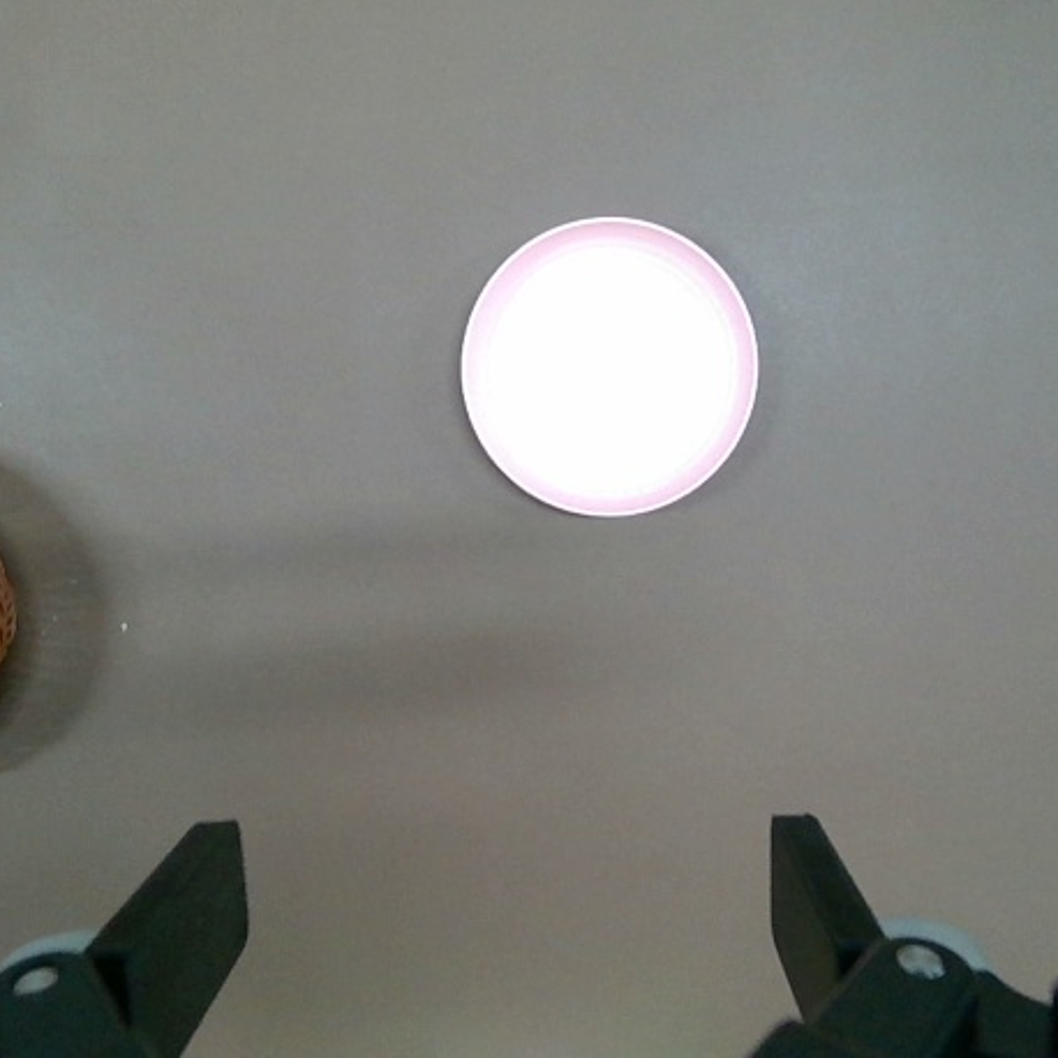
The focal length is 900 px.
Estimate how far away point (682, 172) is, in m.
0.593
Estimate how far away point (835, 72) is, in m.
0.583
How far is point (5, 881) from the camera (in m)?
0.667
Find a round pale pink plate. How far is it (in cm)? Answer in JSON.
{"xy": [608, 366], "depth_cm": 60.0}
